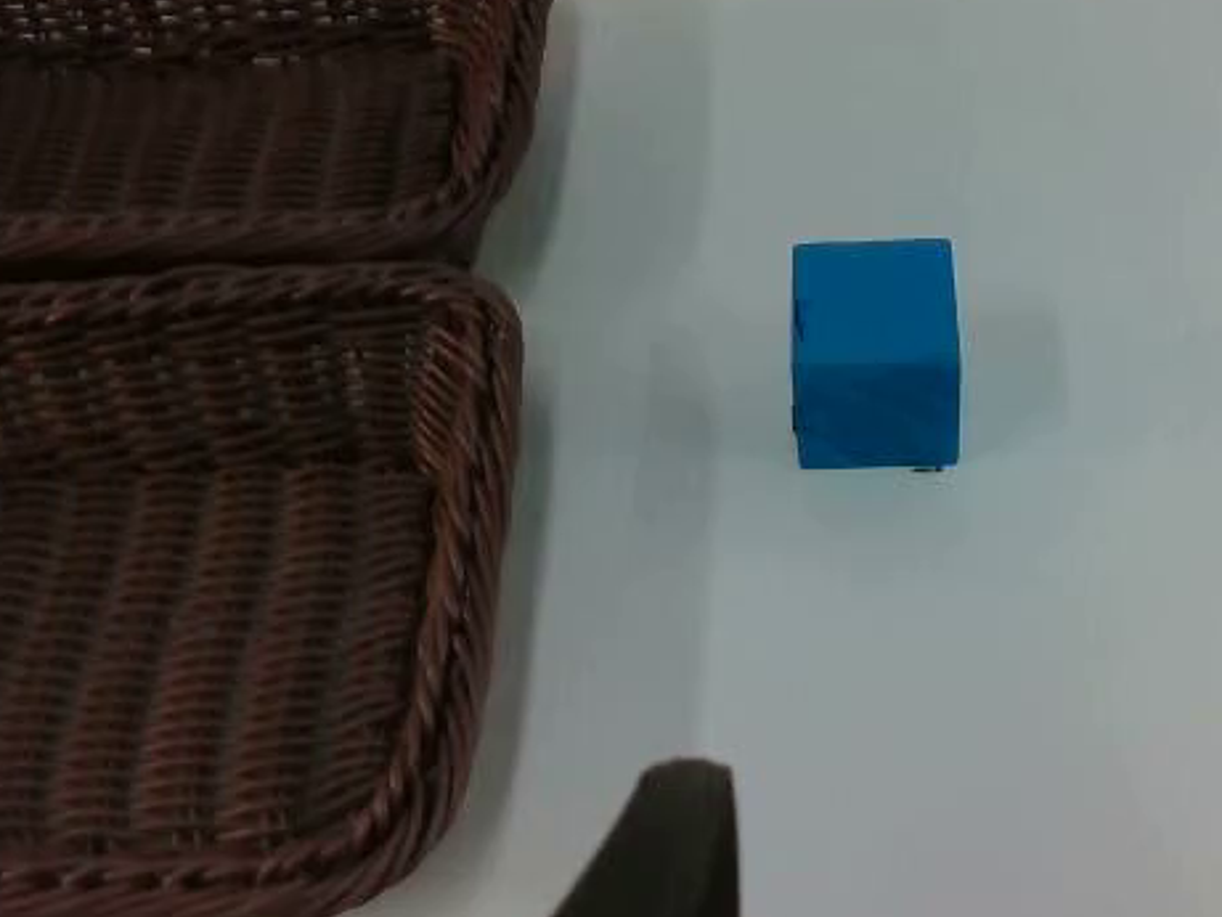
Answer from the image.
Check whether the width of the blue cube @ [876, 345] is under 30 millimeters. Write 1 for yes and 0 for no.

0

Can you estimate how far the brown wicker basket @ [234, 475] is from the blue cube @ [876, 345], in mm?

197 millimeters

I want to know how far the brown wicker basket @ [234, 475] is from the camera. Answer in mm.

486 millimeters

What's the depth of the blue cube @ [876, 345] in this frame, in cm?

45 centimeters

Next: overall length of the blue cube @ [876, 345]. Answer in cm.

7 centimeters

